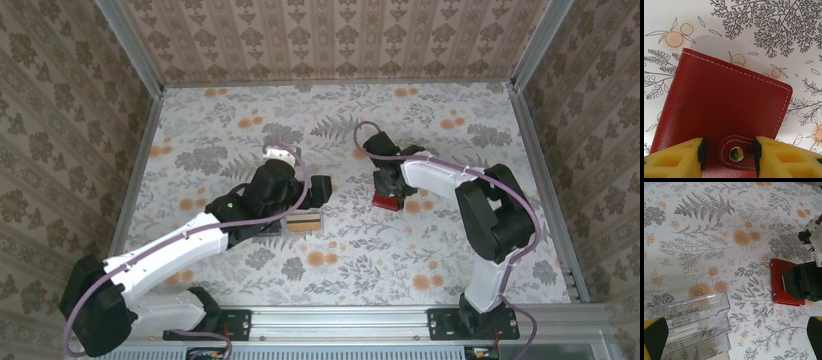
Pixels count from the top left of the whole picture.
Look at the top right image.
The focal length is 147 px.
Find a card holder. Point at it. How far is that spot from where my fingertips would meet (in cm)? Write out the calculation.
Where the fingertips would meet: pixel (729, 143), depth ≈ 9.3 cm
Card holder: pixel (723, 110), depth ≈ 9.3 cm
Forward = object depth - fingertip depth = 9.3 - 9.3 = 0.0 cm
Right of the fingertips ≈ -0.4 cm
Down from the fingertips ≈ -2.1 cm
Distance = √(forward² + right² + down²) = √(0.0² + (-0.4)² + (-2.1)²) = 2.1 cm
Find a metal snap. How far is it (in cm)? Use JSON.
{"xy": [736, 154], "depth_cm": 9.4}
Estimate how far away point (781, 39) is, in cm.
10.9
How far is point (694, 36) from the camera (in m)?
0.101
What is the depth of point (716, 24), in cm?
10.2
